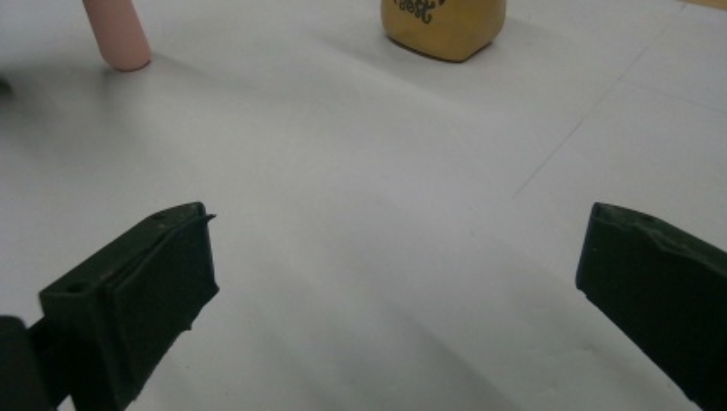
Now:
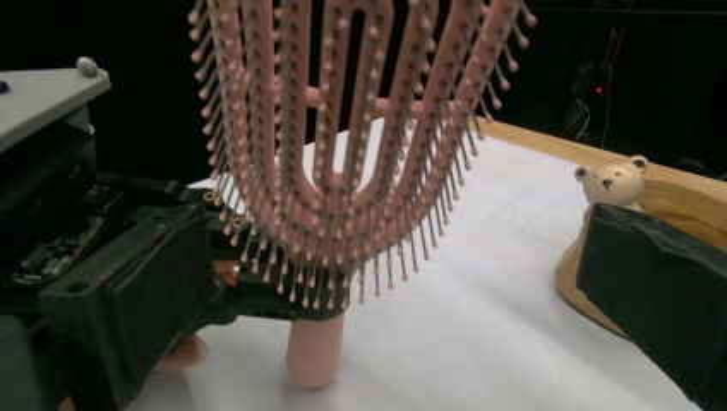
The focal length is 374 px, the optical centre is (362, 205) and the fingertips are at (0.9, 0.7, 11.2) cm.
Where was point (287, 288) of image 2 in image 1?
out of view
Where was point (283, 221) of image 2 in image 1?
out of view
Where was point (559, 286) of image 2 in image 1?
[388, 31]
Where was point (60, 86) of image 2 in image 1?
out of view
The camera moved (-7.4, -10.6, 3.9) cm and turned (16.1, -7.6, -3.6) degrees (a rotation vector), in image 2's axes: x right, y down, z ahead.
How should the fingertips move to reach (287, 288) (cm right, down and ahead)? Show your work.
Same point in image 1: out of view, so can't triangulate
Depth by eye ≈ 13.6 cm
Right of the camera = (x - centre x) · depth / focal length = (287 - 362) · 13.6 / 374 = -2.7 cm
Down from the camera = (y - centre y) · depth / focal length = (288 - 205) · 13.6 / 374 = 3.0 cm
From the fingertips = (right, down, depth) - fingertips = (-2.7, 3.0, 13.6) - (0.9, 0.7, 11.2) = (-3.6, 2.3, 2.4) cm
Between the fingers? no
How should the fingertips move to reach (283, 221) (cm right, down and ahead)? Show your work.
Same point in image 1: out of view, so can't triangulate
Depth by eye ≈ 11.9 cm
Right of the camera = (x - centre x) · depth / focal length = (283 - 362) · 11.9 / 374 = -2.5 cm
Down from the camera = (y - centre y) · depth / focal length = (221 - 205) · 11.9 / 374 = 0.5 cm
From the fingertips = (right, down, depth) - fingertips = (-2.5, 0.5, 11.9) - (0.9, 0.7, 11.2) = (-3.4, -0.2, 0.7) cm
Between the fingers? maybe
